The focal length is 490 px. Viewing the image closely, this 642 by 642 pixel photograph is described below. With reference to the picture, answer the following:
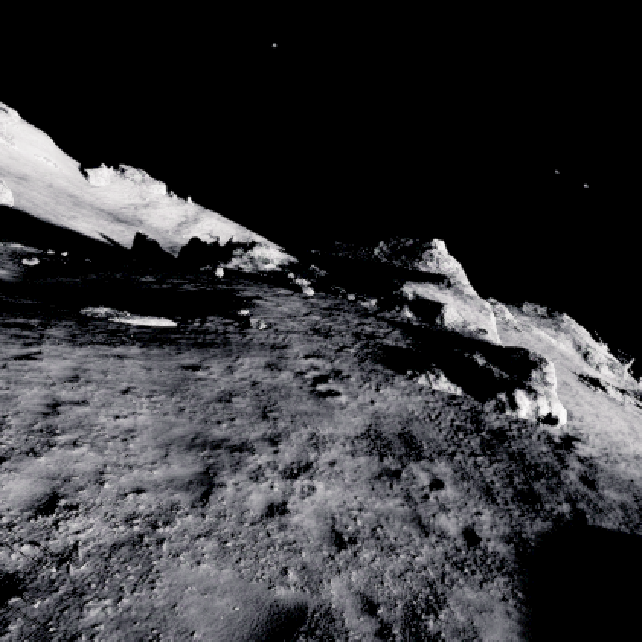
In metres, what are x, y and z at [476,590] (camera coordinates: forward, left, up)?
(7.43, -2.32, -4.11)

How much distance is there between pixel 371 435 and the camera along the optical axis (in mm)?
12494

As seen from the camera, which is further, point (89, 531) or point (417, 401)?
point (417, 401)

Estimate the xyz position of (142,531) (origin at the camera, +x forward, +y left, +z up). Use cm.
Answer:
(567, 220, -260)

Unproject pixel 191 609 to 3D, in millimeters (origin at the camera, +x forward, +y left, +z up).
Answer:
(4746, 1342, -2980)

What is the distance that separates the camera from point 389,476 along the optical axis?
1044cm

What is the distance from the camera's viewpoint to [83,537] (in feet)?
17.0

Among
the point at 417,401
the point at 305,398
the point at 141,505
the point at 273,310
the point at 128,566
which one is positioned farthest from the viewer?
the point at 273,310

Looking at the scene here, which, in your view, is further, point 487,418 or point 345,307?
point 345,307

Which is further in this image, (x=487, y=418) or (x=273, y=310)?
(x=273, y=310)

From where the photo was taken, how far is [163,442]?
803 centimetres

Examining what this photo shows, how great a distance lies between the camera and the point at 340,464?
32.8ft

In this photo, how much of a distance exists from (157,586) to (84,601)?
76 cm

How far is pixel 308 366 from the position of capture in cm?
1641

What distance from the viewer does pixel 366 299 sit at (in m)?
33.2

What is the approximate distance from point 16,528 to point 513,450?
14.3 m

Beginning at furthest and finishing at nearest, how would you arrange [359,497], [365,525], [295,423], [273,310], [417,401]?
[273,310] > [417,401] > [295,423] > [359,497] > [365,525]

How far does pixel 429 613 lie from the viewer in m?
6.35

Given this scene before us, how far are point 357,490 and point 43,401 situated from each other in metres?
5.84

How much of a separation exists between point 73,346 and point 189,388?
283cm

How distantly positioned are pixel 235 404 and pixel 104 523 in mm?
5559

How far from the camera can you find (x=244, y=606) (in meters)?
5.10

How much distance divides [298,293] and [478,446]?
17633 mm
